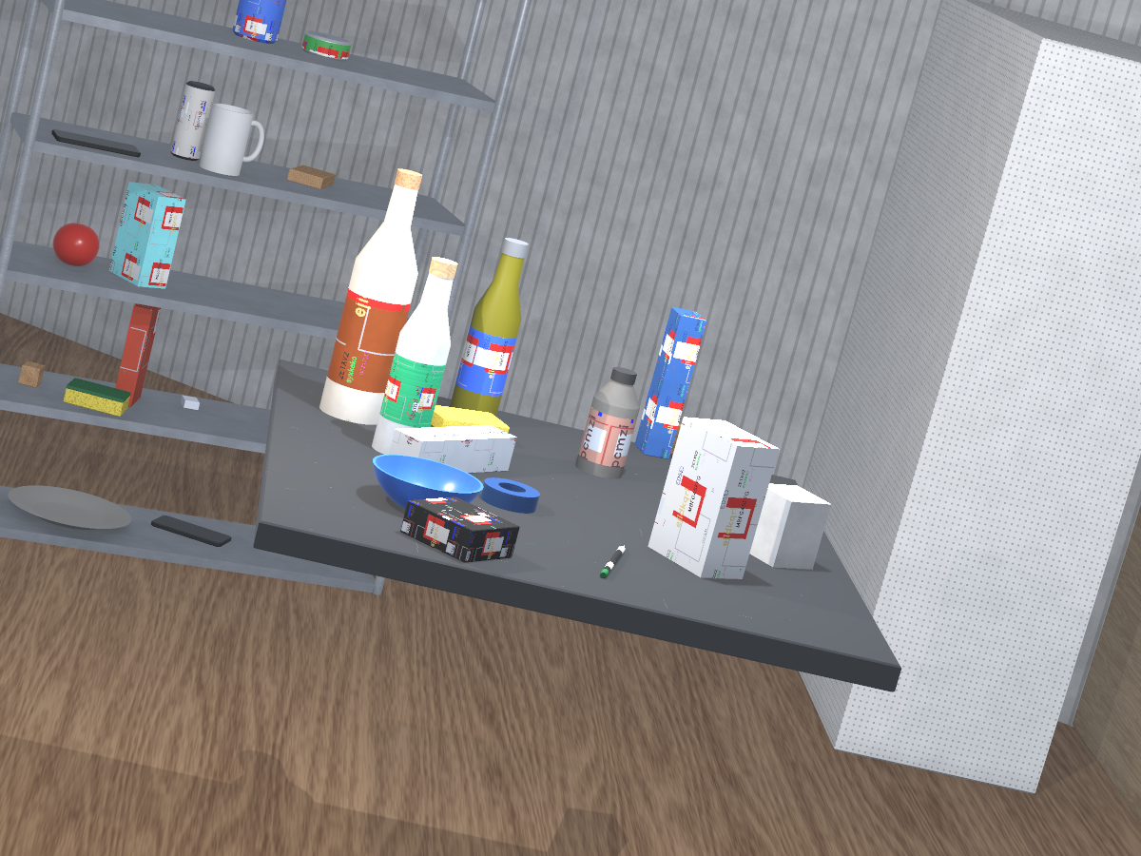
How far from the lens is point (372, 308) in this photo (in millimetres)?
3376

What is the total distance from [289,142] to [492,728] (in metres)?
1.984

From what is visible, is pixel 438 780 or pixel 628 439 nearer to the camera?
pixel 628 439

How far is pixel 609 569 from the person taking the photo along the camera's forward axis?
119.87 inches

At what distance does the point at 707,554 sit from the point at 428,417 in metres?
0.389

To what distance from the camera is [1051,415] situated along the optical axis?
4992mm

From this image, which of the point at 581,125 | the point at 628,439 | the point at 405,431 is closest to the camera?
the point at 405,431

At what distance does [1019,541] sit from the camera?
198.60 inches

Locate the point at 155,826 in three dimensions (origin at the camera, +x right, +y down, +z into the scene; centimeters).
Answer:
(-57.8, 55.4, 399.9)

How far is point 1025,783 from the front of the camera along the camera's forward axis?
5156 mm

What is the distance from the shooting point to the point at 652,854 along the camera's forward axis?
4.386m

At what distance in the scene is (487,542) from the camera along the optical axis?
296.8cm

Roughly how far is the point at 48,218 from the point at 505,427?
133.02 inches

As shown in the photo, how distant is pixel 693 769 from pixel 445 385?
160.9 centimetres

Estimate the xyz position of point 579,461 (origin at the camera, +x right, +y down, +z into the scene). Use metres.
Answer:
(0.011, 0.041, 3.473)

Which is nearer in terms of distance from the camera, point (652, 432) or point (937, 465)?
point (652, 432)

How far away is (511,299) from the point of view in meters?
3.530
